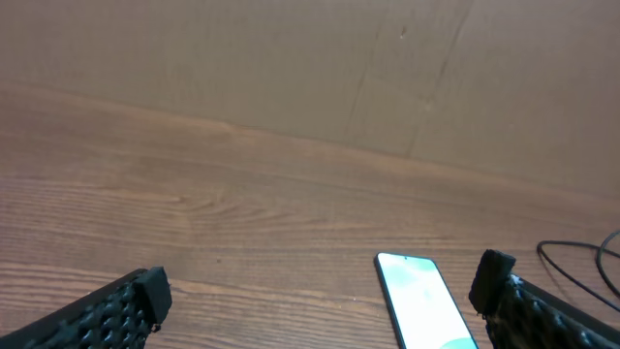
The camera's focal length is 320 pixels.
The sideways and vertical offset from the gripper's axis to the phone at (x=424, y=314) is 0.112 metres to the right and 0.184 metres down.
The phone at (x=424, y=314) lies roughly 0.260 metres from the fingertips.
